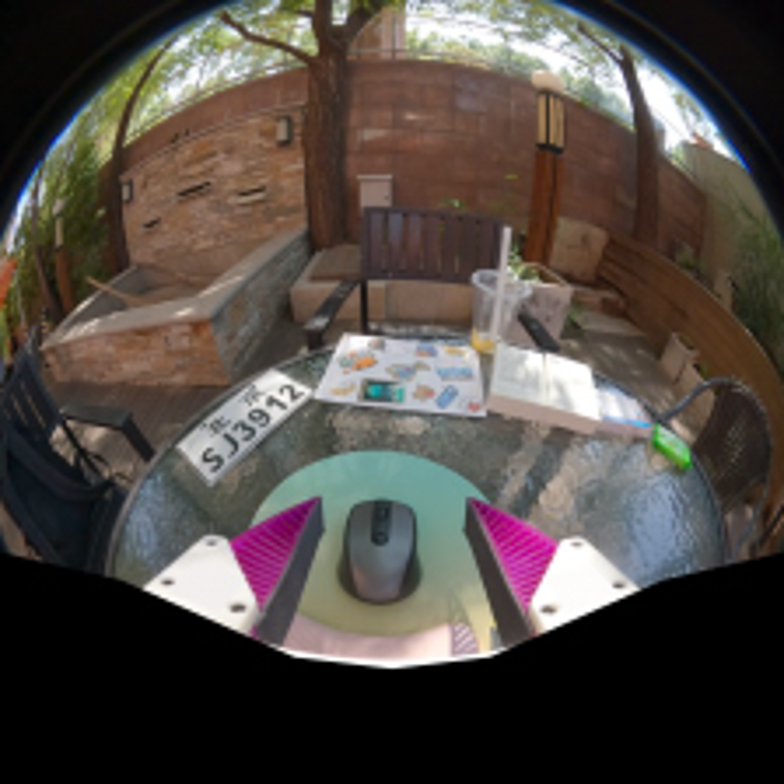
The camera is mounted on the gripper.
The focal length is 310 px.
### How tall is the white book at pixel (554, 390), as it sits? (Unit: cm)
Approximately 2.9 centimeters

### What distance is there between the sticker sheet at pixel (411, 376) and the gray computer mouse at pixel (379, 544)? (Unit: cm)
Approximately 24.4 centimeters

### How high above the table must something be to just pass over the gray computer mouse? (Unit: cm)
Approximately 3.9 centimeters

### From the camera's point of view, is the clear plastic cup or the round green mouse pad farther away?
The clear plastic cup

